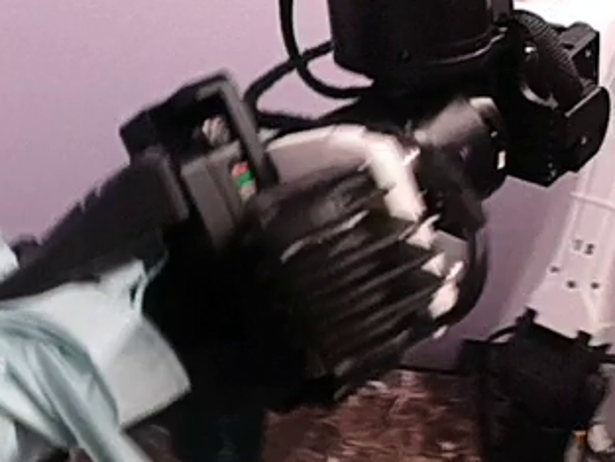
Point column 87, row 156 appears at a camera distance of 0.751 m.
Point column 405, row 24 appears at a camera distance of 0.210 m.
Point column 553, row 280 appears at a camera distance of 0.493 m.
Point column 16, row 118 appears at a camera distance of 0.742 m.
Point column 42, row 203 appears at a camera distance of 0.780 m.
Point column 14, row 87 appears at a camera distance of 0.730 m.
